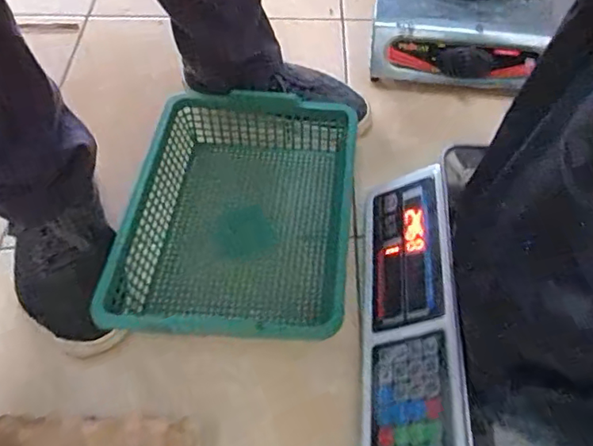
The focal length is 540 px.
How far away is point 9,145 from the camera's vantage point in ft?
1.75

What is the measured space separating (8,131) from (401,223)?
1.293 ft

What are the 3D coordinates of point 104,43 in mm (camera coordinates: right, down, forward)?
(-309, -298, 908)

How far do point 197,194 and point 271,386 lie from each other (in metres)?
0.25

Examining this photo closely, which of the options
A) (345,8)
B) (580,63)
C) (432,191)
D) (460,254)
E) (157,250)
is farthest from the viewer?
(345,8)

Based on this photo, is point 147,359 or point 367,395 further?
point 147,359

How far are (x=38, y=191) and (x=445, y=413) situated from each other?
1.428ft

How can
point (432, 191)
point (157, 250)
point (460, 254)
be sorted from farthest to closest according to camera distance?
point (157, 250) → point (432, 191) → point (460, 254)

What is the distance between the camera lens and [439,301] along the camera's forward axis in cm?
53.5

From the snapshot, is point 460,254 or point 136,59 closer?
point 460,254

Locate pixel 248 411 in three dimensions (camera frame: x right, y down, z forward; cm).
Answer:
(-4.1, 17.9, 58.2)

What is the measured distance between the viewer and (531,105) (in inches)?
16.11

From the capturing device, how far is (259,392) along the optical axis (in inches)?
23.25

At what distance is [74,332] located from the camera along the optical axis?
23.42 inches

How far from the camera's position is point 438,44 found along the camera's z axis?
0.73 m

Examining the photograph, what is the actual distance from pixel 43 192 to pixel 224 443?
29.8 cm

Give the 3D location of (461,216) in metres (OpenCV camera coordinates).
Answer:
(0.168, -0.008, 0.534)

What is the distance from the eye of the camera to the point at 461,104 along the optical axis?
0.80m

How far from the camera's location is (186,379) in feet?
1.98

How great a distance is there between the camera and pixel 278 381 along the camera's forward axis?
1.950ft

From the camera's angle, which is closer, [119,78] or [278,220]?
[278,220]

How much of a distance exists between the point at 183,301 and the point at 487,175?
349 millimetres

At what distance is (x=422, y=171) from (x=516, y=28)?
0.29 m
